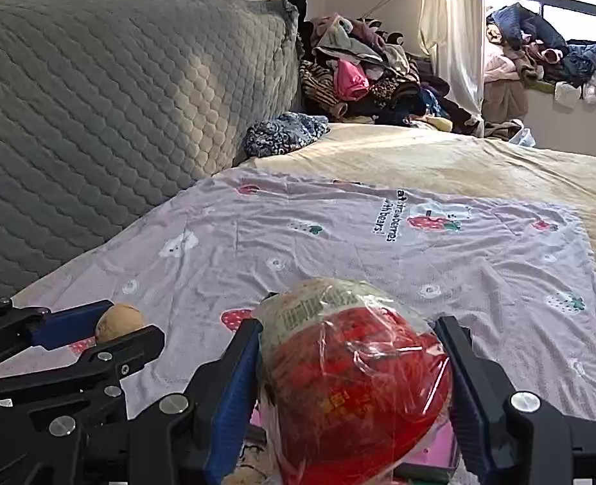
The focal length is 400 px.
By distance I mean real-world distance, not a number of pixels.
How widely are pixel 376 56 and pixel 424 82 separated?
0.408 m

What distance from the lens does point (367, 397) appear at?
82 mm

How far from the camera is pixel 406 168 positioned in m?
1.184

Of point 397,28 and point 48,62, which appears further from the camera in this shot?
point 397,28

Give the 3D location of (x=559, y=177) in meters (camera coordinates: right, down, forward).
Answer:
(0.872, -0.215, 1.101)

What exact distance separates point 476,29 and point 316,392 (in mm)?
2689

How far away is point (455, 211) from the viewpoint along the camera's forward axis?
87.9cm

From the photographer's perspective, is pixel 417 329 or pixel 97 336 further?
pixel 97 336

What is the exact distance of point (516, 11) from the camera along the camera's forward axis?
232.8 cm

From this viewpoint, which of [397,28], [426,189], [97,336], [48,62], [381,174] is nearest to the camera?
[97,336]

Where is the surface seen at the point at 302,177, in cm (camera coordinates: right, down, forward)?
(1.0, -18.1, 110.6)

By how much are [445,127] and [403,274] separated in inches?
58.91

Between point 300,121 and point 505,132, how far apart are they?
4.393 feet

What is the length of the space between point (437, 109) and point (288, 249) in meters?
1.702

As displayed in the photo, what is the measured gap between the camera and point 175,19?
1.044 metres

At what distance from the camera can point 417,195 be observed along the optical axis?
37.44 inches

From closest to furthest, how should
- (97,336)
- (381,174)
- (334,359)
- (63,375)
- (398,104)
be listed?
1. (334,359)
2. (63,375)
3. (97,336)
4. (381,174)
5. (398,104)

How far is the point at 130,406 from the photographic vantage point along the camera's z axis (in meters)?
0.442

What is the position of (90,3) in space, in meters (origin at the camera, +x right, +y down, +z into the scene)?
(-0.549, -0.581, 0.761)

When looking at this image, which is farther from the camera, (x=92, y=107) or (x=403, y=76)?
(x=403, y=76)

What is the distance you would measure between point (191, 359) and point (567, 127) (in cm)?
284.0

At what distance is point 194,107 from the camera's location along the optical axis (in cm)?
114.6

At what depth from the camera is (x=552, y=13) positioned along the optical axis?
93.12 inches
